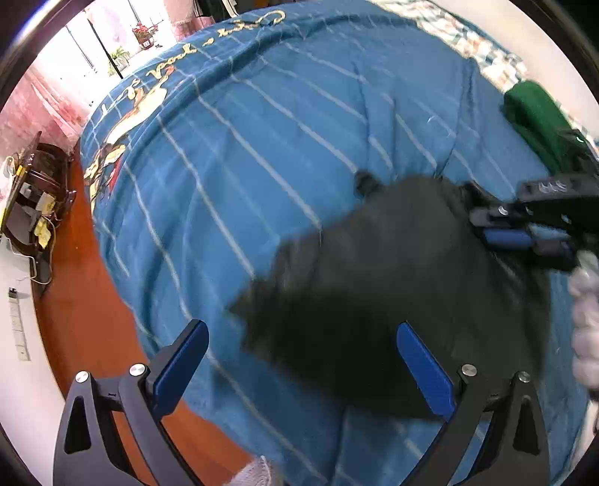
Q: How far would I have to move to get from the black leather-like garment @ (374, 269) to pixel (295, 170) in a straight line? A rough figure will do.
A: 12 cm
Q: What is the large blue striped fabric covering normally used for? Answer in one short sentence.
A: It is normally used to cover a bed.
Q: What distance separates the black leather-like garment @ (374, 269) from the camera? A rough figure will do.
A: 20 cm
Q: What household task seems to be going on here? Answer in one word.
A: Folding
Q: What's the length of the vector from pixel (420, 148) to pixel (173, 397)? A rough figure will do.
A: 31 cm
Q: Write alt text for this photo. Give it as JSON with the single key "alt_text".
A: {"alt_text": "Wrist-camera view of gripper fingers with blue pads above a dark garment on a bed with a blue striped cover"}
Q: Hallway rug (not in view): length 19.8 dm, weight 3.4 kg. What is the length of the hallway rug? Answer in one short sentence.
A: The hallway rug is 19.8 dm long.
